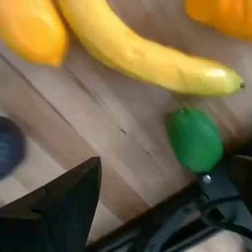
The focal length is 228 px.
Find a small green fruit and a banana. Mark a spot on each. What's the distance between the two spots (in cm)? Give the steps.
Small green fruit: pixel (194, 138), depth ≈ 20.2 cm
Banana: pixel (142, 52), depth ≈ 17.4 cm
Difference in the image plane ≈ 8.2 cm
Depth difference = 20.2 − 17.4 = 2.8 cm
Total distance = √(difference in the image plane² + depth difference²) = √(8.2² + 2.8²) = 8.7 cm
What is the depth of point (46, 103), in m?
0.223
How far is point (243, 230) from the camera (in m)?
0.266
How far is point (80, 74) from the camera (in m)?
0.215
